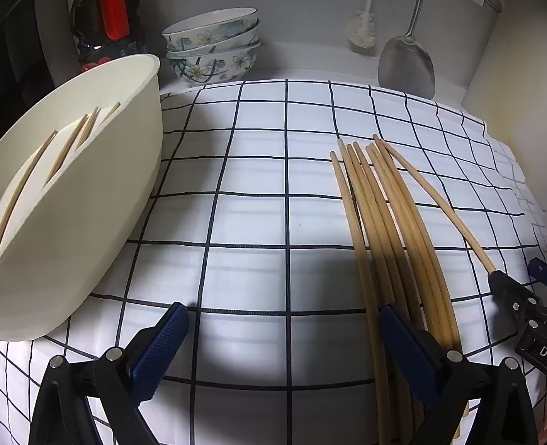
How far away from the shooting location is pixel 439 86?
1.008ft

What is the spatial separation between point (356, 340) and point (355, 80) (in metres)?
0.35

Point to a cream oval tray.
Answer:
(71, 227)

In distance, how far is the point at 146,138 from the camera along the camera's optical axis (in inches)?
4.70

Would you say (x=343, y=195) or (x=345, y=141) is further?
(x=345, y=141)

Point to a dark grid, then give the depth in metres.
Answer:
(253, 219), 0.147 metres

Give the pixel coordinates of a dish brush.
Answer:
(361, 26)

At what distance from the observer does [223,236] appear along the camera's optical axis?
139 millimetres

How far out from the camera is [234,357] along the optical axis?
0.10 metres

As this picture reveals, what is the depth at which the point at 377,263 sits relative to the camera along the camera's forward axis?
0.13 m

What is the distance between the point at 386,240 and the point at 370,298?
4.2cm

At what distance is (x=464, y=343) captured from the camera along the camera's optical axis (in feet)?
0.32

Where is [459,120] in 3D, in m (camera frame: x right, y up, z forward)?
(0.239, 0.140, 0.219)

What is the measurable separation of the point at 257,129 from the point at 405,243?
6.05 inches

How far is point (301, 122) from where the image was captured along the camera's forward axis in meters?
0.21

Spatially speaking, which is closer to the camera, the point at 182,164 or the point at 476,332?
the point at 476,332

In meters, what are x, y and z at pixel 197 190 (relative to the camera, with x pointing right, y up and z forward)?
(-0.053, 0.023, 0.160)

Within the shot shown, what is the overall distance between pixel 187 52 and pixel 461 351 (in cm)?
34.7

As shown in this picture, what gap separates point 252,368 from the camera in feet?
0.32

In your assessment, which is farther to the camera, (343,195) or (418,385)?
(343,195)
